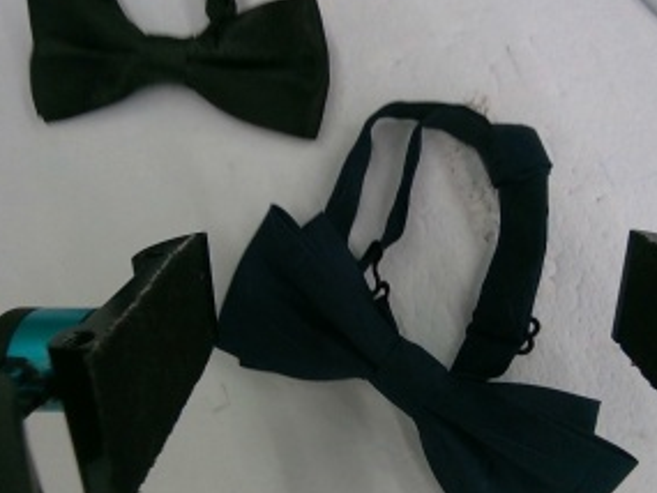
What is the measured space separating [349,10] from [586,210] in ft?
0.373

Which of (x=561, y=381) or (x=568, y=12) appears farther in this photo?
(x=568, y=12)

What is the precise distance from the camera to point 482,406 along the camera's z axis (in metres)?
0.137

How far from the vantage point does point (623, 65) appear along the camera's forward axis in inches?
7.22

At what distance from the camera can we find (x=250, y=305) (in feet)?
0.502

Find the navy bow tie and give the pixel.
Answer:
[416, 367]

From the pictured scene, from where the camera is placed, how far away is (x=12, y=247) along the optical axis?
0.163 m

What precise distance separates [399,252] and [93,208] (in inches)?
3.96

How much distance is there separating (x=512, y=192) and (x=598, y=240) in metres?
0.041

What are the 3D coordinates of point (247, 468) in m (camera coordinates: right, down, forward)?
(-0.023, 0.065, 0.150)

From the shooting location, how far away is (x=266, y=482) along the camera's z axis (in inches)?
5.85

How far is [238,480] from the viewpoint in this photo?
0.149 metres

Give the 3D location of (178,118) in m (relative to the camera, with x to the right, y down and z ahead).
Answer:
(-0.051, -0.044, 0.174)

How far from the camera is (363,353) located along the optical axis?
0.485ft

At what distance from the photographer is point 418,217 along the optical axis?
16.8 centimetres

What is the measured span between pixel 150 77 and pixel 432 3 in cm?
10.6

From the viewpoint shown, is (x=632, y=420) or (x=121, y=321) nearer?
(x=121, y=321)

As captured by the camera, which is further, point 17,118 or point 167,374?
point 17,118
